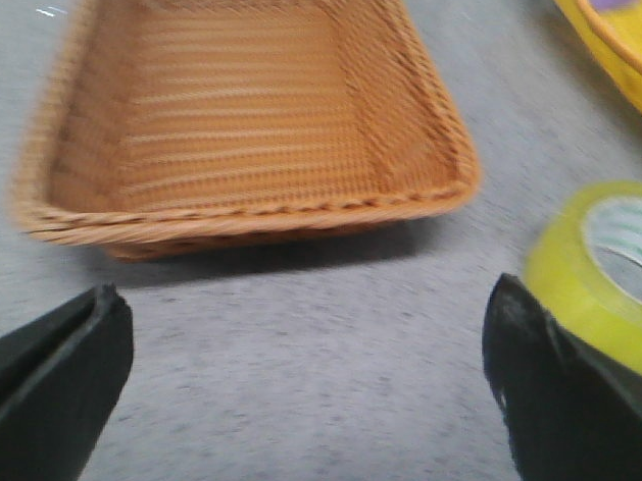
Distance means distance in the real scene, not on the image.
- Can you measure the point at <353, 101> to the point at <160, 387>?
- Looks like 24.6cm.
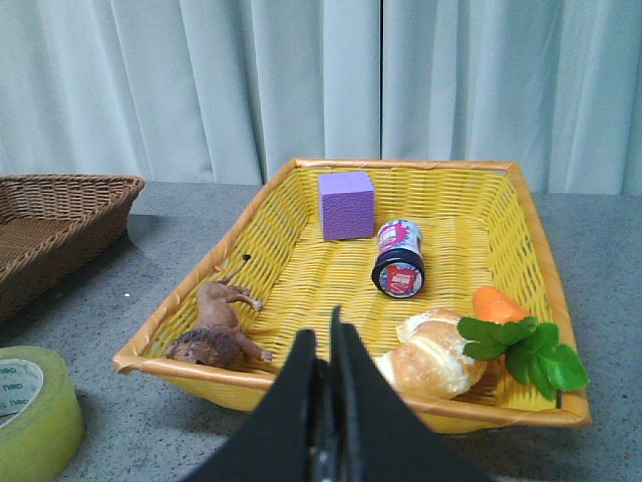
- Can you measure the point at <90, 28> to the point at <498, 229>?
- Looks like 67.0cm.
